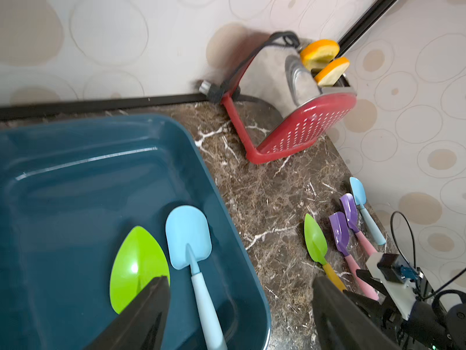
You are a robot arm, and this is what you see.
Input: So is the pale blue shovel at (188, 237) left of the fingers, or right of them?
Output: left
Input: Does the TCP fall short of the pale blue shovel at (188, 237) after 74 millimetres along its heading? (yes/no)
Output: yes
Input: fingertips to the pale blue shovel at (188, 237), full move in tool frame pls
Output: left 82 millimetres, down 137 millimetres, forward 175 millimetres
